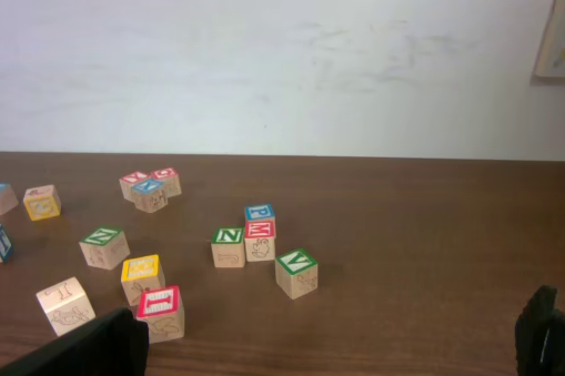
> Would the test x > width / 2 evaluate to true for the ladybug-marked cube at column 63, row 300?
no
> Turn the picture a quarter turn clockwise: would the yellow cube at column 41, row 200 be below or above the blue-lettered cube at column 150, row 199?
above
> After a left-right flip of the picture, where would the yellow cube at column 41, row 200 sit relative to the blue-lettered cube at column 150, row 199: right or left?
right
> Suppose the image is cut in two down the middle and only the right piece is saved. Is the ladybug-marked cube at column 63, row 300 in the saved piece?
no
